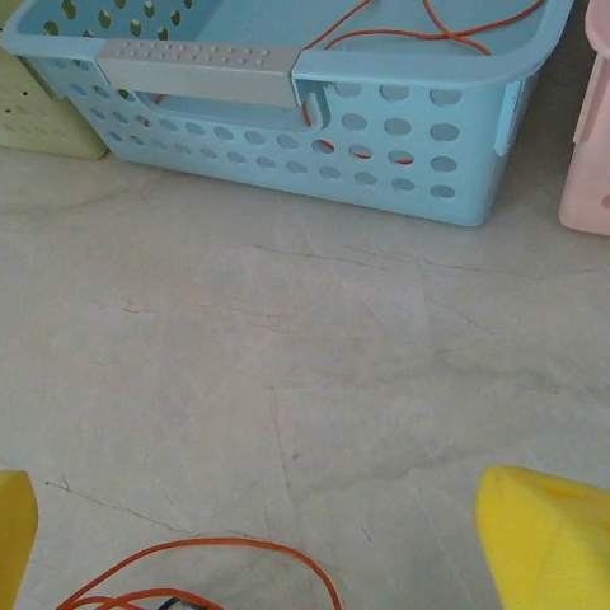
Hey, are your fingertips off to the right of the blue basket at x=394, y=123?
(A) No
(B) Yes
(A)
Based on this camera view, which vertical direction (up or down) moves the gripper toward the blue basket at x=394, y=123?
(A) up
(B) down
(A)
